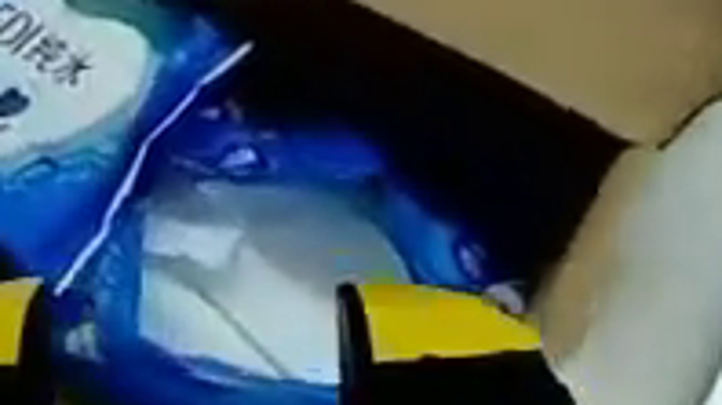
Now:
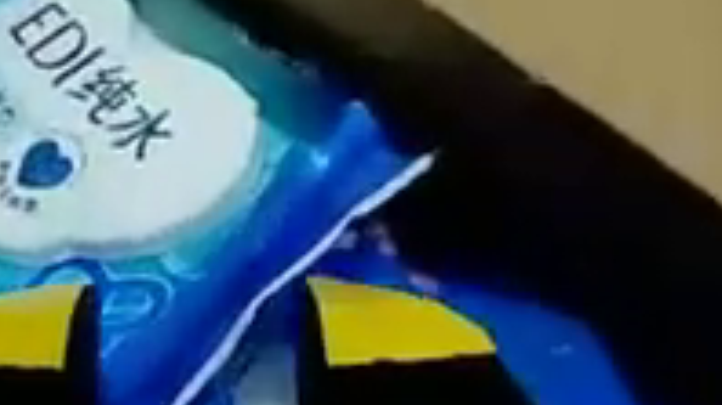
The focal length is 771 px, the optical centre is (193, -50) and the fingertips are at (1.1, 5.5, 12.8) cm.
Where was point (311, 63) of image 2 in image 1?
[181, 5]
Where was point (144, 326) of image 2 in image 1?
[84, 185]
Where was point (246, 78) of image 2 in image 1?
[139, 23]
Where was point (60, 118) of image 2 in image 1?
[18, 73]
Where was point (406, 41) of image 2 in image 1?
out of view
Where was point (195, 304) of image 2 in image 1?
[115, 163]
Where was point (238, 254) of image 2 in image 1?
[137, 125]
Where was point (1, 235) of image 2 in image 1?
out of view
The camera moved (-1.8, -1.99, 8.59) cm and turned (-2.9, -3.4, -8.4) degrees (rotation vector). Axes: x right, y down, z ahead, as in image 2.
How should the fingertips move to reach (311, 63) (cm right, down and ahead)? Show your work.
Match in image 1: (181, 5)
Lens distortion: small
Corrected for the turn = (181, 5) rotated by (2.9, 3.4, 8.4) degrees = (222, -33)
Parallax in y = -33 - 63 = -96 px
Pixels from centre = -33 - (-50) = 17 px
Depth = (focal length * move down - pixels from centre * move ahead) / parallax = (771 * (-1.99) - 17 * 8.59) / (-96) = (-1534.29 - 146.03) / (-96) = -1680.32 / (-96) = 17.5 cm
Right of the camera = (x - centre x) * depth / focal length = (311 - 193) * 17.5 / 771 = 2.7 cm
Down from the camera = (y - centre y) * depth / focal length = (63 - (-50)) * 17.5 / 771 = 2.6 cm
From the fingertips = (right, down, depth) - fingertips = (2.7, 2.6, 17.5) - (1.1, 5.5, 12.8) = (1.6, -2.9, 4.7) cm
Between the fingers? no
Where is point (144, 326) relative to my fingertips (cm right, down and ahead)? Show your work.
Match in image 1: (84, 185)
Lens distortion: too large to triangulate
Depth ~ 13.7 cm
Right of the camera ~ -1.0 cm
Down from the camera ~ 7.3 cm
From the fingertips = (right, down, depth) - fingertips = (-1.0, 7.3, 13.7) - (1.1, 5.5, 12.8) = (-2.1, 1.8, 0.9) cm
Between the fingers? maybe
